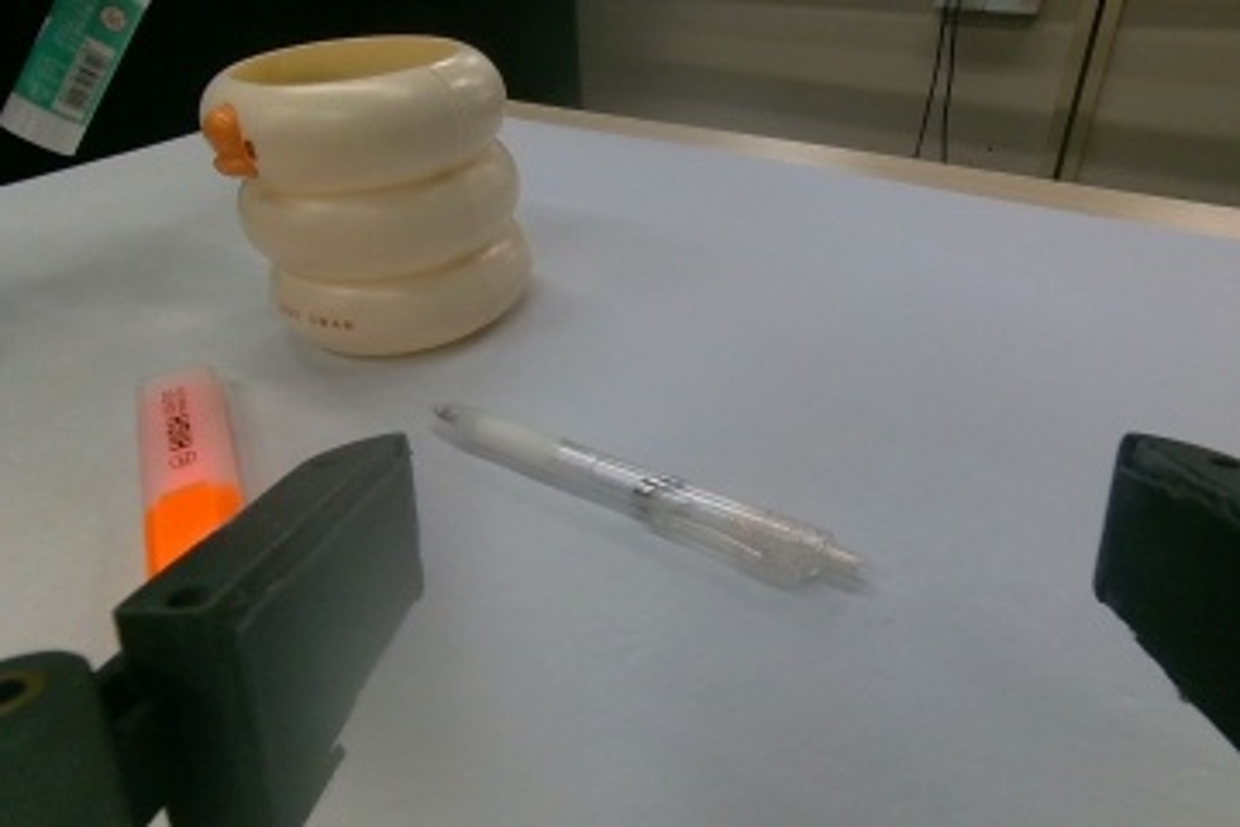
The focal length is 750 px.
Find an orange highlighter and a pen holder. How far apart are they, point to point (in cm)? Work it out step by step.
Orange highlighter: at (187, 460), depth ≈ 21.9 cm
Pen holder: at (353, 125), depth ≈ 23.0 cm
Difference in the image plane ≈ 11.1 cm
Depth difference = 23.0 - 21.9 = 1.1 cm
Total distance = sqrt(difference in the image plane^2 + depth difference^2) = sqrt(11.1^2 + 1.1^2) = 11.2 cm
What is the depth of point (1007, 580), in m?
0.189
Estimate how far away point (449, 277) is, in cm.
27.2
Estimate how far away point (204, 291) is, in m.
0.340
